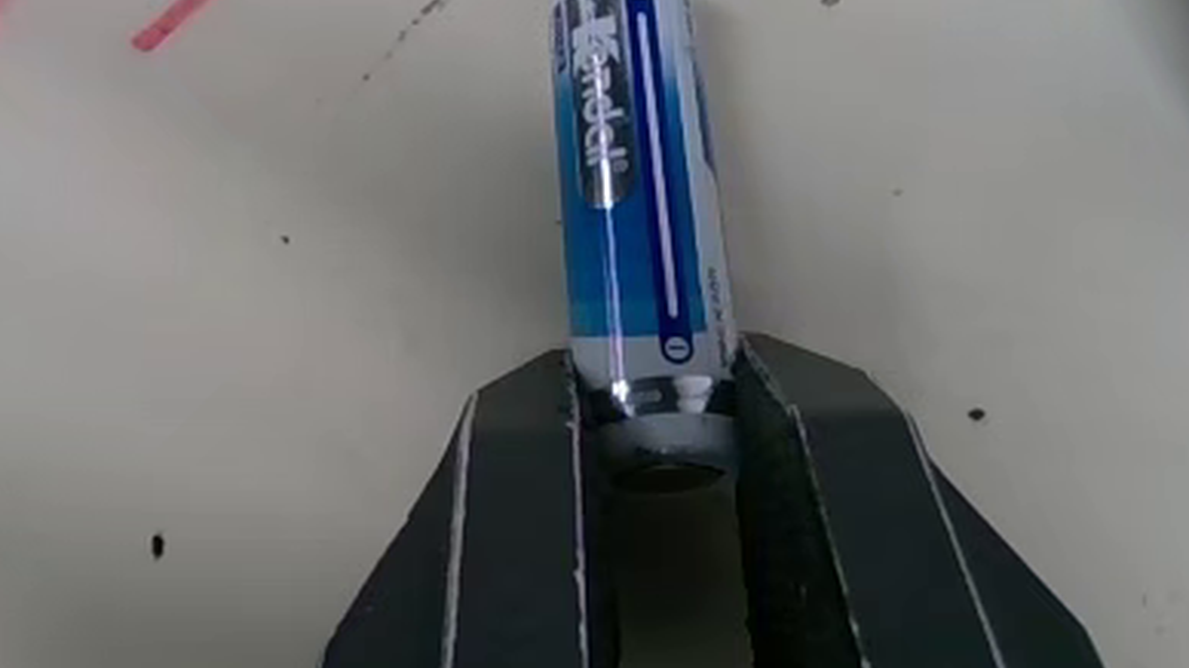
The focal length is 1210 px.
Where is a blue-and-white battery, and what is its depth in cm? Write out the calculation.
Position in the image: (654, 335)
Edge pixels: (565, 216), (718, 206)
Size in the image = √((718 - 565)² + (216 - 206)²) = 153 px
Actual size ≈ 1.3 cm
Depth = focal length · actual size / size in the image = 1210 · 1.3 / 153 = 10.3 cm
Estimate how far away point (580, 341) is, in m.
0.10
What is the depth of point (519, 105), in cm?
11.8
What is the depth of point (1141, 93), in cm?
11.5
